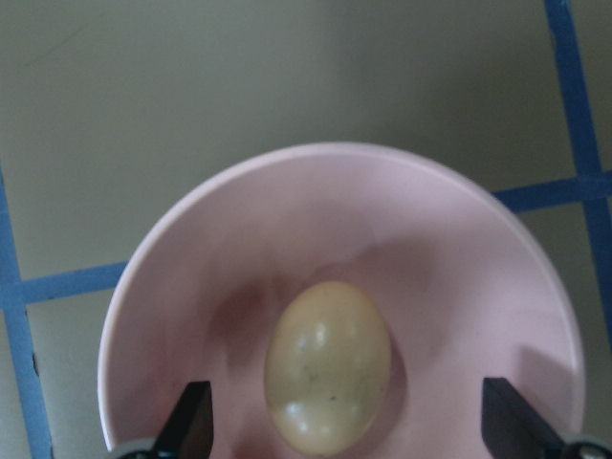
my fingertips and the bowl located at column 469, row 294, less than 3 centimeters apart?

No

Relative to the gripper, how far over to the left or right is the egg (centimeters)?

Left 0.6 centimeters

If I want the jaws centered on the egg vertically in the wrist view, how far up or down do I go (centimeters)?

Up 1.7 centimeters

